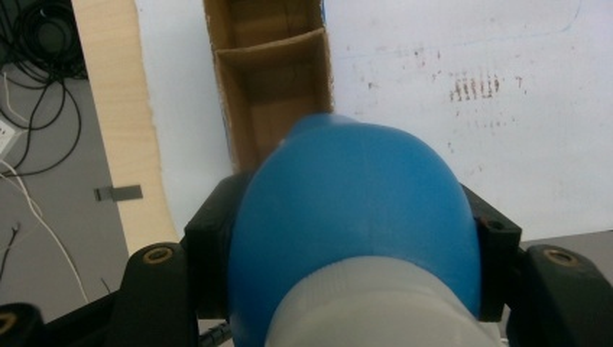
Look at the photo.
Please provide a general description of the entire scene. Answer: A black gripper holds a blue object with a whitish, translucent part above a table covered with a white, marked surface. An open brown cardboard container with a divider rests on the table. Black and white cables lie on the grey floor to the left.
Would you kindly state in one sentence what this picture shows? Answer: The picture shows a gripper's view from above of a blue and whitish object being held over a work table.
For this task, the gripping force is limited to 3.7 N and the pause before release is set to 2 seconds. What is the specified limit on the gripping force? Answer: 3.7 N
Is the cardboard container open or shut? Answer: The cardboard container is open.
How far is the box at x=271, y=87 located from the surface at x=129, y=203? Answer: Approx. 277 millimeters.
